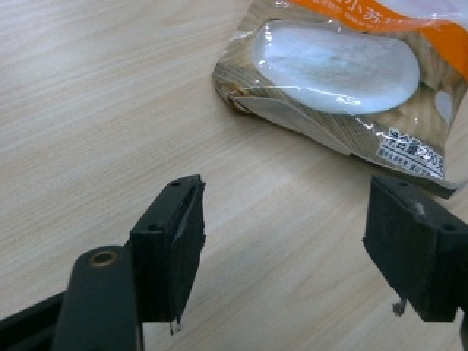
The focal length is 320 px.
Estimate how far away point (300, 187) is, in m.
0.153
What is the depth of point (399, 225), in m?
0.081
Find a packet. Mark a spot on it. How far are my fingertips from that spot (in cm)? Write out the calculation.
Where the fingertips would meet: at (289, 193), depth ~ 11.2 cm
Packet: at (351, 69), depth ~ 15.7 cm
Ahead = object depth - fingertip depth = 15.7 - 11.2 = 4.5 cm
Right of the fingertips ~ 3.6 cm
Down from the fingertips ~ -5.9 cm
Distance = sqrt(ahead**2 + right**2 + down**2) = sqrt(4.5**2 + 3.6**2 + (-5.9)**2) = 8.2 cm
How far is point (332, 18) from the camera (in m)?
0.196
